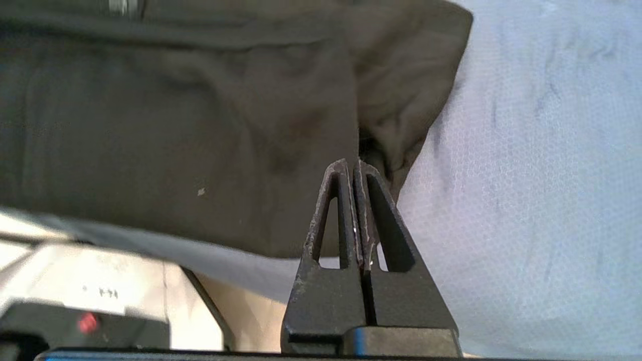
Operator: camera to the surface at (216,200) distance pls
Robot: 9.8 in
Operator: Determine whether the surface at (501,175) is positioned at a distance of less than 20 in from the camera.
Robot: Yep
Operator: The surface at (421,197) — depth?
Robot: 10.6 in
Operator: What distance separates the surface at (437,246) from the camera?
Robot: 10.3 in
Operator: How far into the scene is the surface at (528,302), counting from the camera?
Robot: 10.3 in
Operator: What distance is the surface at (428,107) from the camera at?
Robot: 11.1 in
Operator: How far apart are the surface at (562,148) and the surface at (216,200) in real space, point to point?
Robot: 11.8 in
